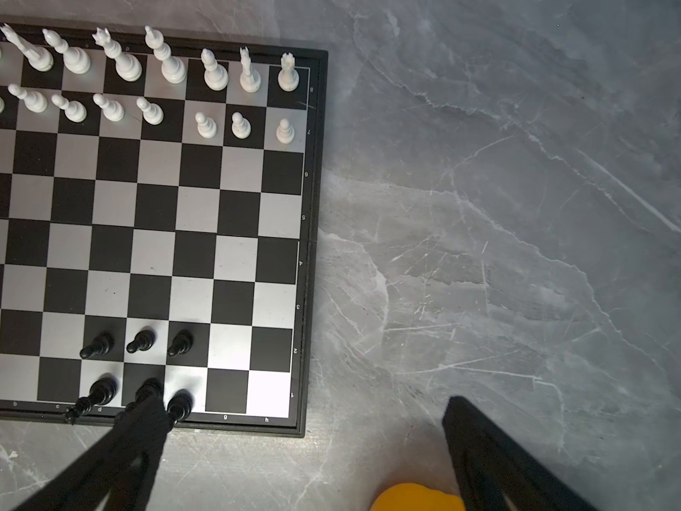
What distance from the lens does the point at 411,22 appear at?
0.284m

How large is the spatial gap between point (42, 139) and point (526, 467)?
1.172ft

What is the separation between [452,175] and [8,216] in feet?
1.311

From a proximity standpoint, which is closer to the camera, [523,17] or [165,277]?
[165,277]

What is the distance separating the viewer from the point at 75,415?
0.186m

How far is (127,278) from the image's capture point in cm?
22.5

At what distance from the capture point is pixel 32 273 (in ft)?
0.699

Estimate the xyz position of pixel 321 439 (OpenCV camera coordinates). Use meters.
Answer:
(-0.019, 0.161, 0.272)

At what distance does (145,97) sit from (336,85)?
0.568 ft

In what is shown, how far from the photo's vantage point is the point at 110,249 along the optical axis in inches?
8.77

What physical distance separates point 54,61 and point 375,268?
33.2cm

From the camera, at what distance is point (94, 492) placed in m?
0.059

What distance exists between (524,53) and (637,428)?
354mm

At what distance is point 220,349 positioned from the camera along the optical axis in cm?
23.7

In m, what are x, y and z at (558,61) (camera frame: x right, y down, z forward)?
(0.211, -0.178, 0.306)

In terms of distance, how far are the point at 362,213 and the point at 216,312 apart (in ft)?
0.513

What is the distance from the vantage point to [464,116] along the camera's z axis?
0.958 feet

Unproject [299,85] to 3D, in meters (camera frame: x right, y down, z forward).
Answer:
(-0.037, -0.140, 0.247)

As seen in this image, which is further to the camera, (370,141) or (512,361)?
(512,361)

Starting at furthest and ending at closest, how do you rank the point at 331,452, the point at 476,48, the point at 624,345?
the point at 624,345 > the point at 476,48 > the point at 331,452

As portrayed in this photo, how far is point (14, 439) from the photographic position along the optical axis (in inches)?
9.06

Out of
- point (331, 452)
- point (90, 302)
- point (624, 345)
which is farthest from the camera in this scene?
point (624, 345)

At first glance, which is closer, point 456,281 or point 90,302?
point 90,302
